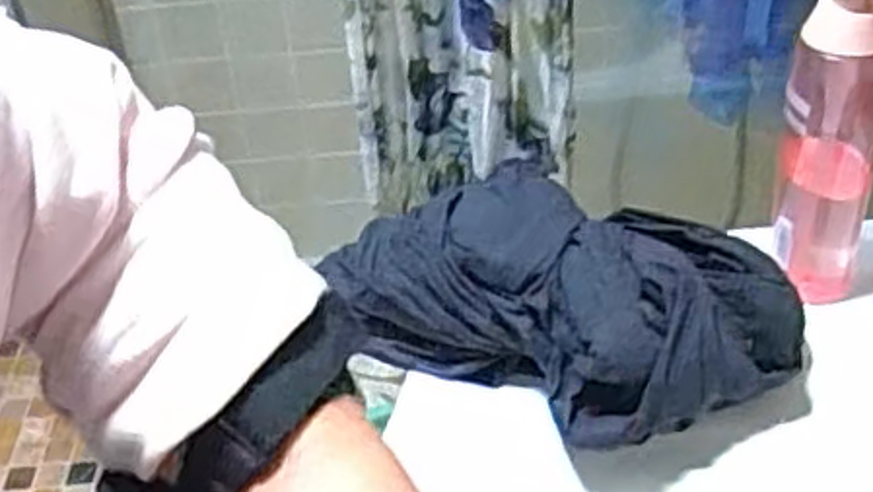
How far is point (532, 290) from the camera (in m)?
0.60
